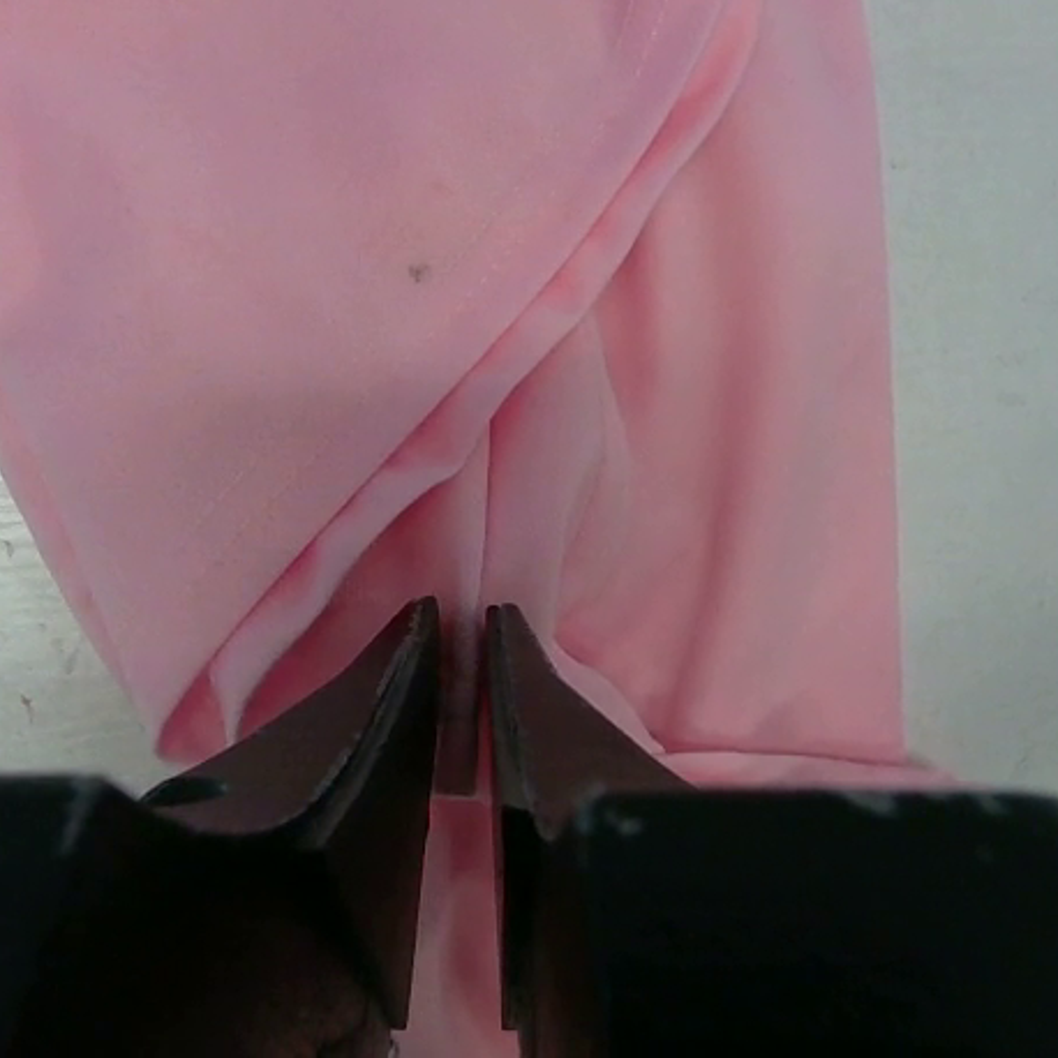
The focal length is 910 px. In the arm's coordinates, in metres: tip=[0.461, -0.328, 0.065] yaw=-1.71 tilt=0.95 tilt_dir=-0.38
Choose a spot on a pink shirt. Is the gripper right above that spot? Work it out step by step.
Pink shirt: at (343, 252)
Where the gripper would land: (421, 604)
Offset right in the picture: about -0.017 m
Offset up in the picture: about 0.067 m
Picture right, in the arm's axes = (cos(yaw), sin(yaw)) = (cos(-1.71), sin(-1.71)) = (-0.139, -0.990)
Picture up, in the arm's axes = (-sin(yaw), cos(yaw)) = (0.990, -0.139)
Move = offset right * picture right + offset up * picture up = -0.017 * (-0.139, -0.990) + 0.067 * (0.990, -0.139) = (0.069, 0.008) m
Target = tip + move = (0.461, -0.328) + (0.069, 0.008) = (0.530, -0.320) m
Length of the move = sqrt(0.069^2 + 0.008^2) = 0.069 m
Lined up (within 0.02 m)? 0.069 >= 0.02, so no
